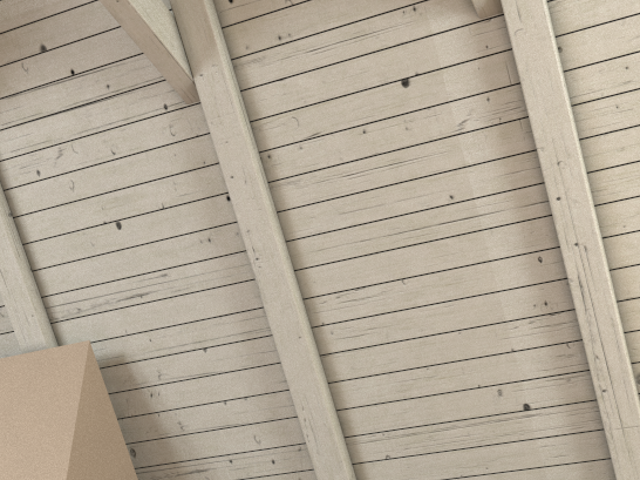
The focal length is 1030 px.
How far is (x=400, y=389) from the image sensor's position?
6.77 feet

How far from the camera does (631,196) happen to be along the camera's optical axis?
1.83m

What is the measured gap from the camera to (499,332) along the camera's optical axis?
6.46 feet

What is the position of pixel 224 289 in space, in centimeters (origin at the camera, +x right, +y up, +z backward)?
(-20, -10, -213)

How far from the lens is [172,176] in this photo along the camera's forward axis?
211 cm

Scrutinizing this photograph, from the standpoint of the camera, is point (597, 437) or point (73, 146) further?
point (73, 146)

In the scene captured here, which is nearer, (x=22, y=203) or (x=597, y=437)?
(x=597, y=437)

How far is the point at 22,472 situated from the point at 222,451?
0.42 meters

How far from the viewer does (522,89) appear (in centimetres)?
184

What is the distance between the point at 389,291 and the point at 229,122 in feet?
1.48

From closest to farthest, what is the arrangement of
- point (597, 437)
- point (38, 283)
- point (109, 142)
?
point (597, 437)
point (109, 142)
point (38, 283)

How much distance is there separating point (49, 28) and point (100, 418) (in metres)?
0.81

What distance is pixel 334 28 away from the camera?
1931mm

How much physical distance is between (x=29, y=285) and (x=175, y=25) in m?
0.68

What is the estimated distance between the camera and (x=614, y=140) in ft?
5.96

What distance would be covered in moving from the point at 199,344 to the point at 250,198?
0.36 metres

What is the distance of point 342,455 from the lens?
6.89 feet

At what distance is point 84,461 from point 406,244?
0.79 metres

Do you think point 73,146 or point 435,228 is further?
point 73,146

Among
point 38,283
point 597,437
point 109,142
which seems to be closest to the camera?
point 597,437

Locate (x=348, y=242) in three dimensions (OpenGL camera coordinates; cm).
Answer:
(6, -1, -202)

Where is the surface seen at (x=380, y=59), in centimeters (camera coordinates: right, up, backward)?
(11, 33, -191)

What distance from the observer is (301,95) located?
198 centimetres
